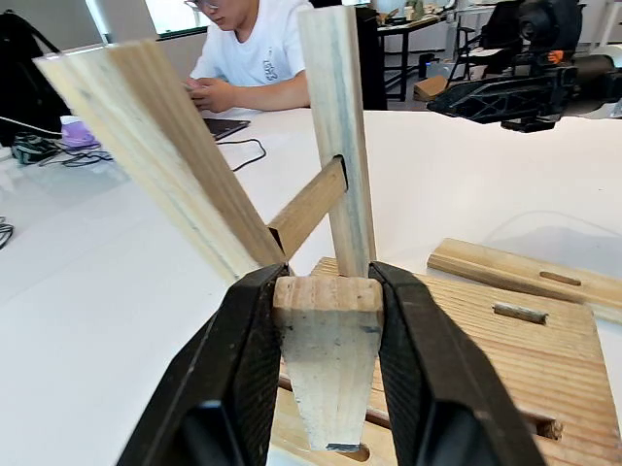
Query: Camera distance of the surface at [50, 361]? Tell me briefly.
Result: The surface at [50, 361] has a depth from the camera of 300 millimeters.
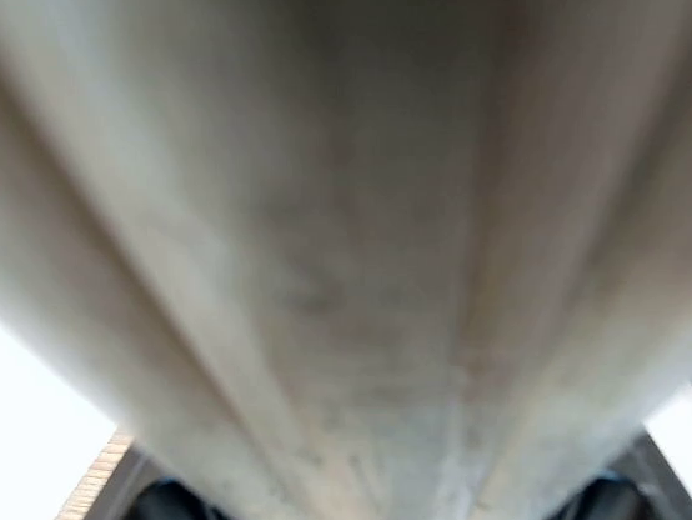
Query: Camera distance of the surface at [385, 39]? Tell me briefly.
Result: The surface at [385, 39] has a depth from the camera of 36 millimeters.
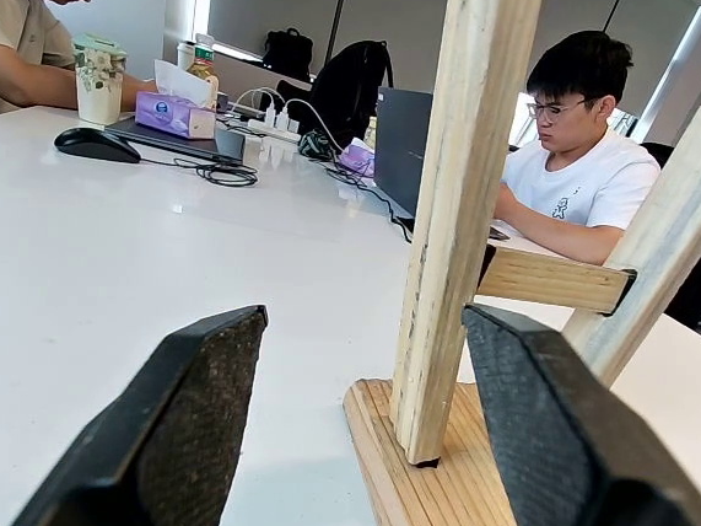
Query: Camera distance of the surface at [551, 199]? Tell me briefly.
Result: The surface at [551, 199] has a depth from the camera of 1078 millimeters.
